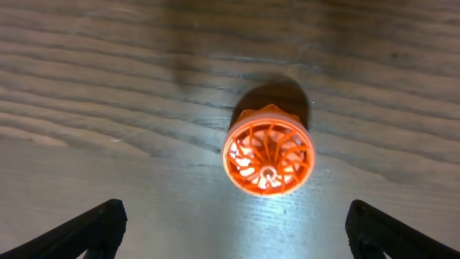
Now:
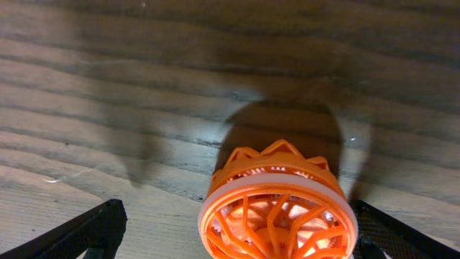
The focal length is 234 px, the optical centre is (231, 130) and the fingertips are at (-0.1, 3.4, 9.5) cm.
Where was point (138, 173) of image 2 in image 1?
[178, 132]
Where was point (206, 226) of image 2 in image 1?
[227, 150]
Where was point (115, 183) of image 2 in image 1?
[160, 140]
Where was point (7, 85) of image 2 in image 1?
[102, 71]
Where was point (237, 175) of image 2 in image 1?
[245, 118]
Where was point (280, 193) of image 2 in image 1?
[270, 123]
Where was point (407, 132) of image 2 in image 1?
[344, 97]
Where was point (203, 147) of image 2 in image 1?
[223, 110]
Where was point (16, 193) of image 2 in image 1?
[86, 152]
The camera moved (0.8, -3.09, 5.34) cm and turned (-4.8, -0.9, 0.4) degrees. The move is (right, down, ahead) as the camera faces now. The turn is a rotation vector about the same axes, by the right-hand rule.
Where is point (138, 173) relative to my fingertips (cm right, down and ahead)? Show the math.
Match in image 1: (178, 132)
Lens distortion: small
Without the rotation = (178, 132) rotated by (4.8, 0.9, -0.4) degrees = (182, 113)
Disparity in y = 113 - 173 = -60 px
Pixels from centre = 113 - 130 = -17 px
Depth = (focal length * move down - pixels from centre * move ahead) / disparity = (234 * (-3.09) - (-17) * 5.34) / (-60) = (-723.06 - (-90.78)) / (-60) = -632.28 / (-60) = 10.5 cm
Right of the camera = (x - centre x) * depth / focal length = (138 - 231) * 10.5 / 234 = -4.2 cm
Down from the camera = (y - centre y) * depth / focal length = (173 - 130) * 10.5 / 234 = 1.9 cm
From the fingertips = (right, down, depth) - fingertips = (-4.2, 1.9, 10.5) - (-0.1, 3.4, 9.5) = (-4.1, -1.5, 1.0) cm
Is that point where the fingertips would close? maybe
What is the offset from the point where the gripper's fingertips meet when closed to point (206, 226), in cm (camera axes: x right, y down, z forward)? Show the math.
Match in image 1: (227, 150)
Lens distortion: small
Without the rotation = (227, 150) rotated by (4.8, 0.9, -0.4) degrees = (231, 130)
Disparity in y = 130 - 226 = -96 px
Pixels from centre = 130 - 130 = 0 px
Depth = (focal length * move down - pixels from centre * move ahead) / disparity = (234 * (-3.09) - 0 * 5.34) / (-96) = (-723.06 - 0) / (-96) = -723.06 / (-96) = 7.5 cm
Right of the camera = (x - centre x) * depth / focal length = (206 - 231) * 7.5 / 234 = -0.8 cm
Down from the camera = (y - centre y) * depth / focal length = (226 - 130) * 7.5 / 234 = 3.1 cm
From the fingertips = (right, down, depth) - fingertips = (-0.8, 3.1, 7.5) - (-0.1, 3.4, 9.5) = (-0.7, -0.3, -2.0) cm
Is that point where the fingertips would close? maybe
